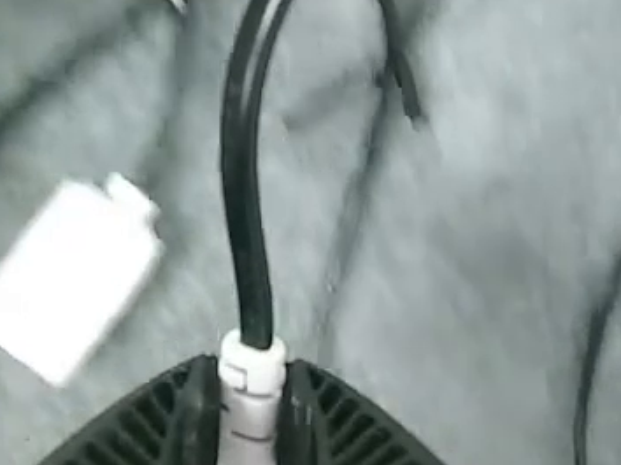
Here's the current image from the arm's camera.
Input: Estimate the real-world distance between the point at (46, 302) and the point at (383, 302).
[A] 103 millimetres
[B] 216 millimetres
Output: [A] 103 millimetres
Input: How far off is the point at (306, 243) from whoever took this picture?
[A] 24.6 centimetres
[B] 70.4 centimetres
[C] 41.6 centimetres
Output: [A] 24.6 centimetres
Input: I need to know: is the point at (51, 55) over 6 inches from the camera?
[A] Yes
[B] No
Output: [A] Yes
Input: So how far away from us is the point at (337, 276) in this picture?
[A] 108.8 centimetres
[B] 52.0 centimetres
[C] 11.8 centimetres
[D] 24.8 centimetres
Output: [D] 24.8 centimetres
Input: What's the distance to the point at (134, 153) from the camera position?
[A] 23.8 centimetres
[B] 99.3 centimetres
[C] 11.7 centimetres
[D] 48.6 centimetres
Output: [A] 23.8 centimetres
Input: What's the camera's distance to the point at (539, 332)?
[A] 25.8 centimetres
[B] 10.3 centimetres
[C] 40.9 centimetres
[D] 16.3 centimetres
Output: [A] 25.8 centimetres
